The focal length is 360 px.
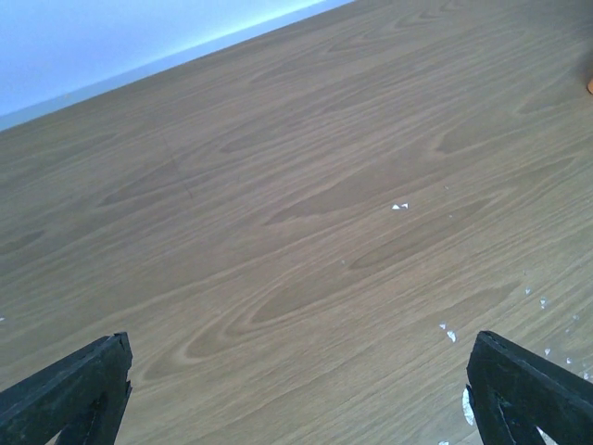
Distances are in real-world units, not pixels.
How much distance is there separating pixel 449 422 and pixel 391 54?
37.8 centimetres

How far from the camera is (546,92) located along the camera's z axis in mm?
404

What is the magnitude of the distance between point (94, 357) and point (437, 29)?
0.49 meters

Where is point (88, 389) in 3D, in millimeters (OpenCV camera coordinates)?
(-44, 34, 76)

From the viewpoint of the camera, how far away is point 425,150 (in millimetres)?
371

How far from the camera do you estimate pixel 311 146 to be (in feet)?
1.21

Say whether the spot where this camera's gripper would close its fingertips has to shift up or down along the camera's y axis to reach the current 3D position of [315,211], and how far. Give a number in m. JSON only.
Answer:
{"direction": "up", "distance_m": 0.048}

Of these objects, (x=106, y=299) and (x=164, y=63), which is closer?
(x=106, y=299)

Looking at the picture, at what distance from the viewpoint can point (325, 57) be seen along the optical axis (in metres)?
0.41

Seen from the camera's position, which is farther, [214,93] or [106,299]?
[214,93]

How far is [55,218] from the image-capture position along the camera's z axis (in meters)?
0.34

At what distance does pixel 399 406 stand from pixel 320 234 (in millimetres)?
156

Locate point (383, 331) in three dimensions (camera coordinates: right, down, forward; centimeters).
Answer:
(7.4, 8.8, 30.6)

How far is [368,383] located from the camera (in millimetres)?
290

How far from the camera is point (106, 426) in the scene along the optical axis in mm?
83

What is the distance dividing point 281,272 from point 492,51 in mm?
362

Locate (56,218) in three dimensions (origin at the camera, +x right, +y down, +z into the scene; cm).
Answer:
(-22.2, -0.8, 33.5)

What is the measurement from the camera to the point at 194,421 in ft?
0.91

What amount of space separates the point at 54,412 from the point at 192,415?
24.3cm

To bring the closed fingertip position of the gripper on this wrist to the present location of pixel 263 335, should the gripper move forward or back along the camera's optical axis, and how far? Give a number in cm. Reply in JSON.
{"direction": "forward", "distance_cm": 20.7}

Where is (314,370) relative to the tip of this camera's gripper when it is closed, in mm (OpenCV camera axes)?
(15, 82, 198)

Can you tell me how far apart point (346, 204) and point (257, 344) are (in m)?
0.15

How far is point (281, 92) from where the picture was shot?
39.4 centimetres

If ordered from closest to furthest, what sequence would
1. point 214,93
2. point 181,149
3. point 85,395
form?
point 85,395, point 181,149, point 214,93

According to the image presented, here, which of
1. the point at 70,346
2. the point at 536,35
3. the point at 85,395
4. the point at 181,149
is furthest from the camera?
the point at 536,35

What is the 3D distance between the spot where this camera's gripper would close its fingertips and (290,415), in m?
0.22
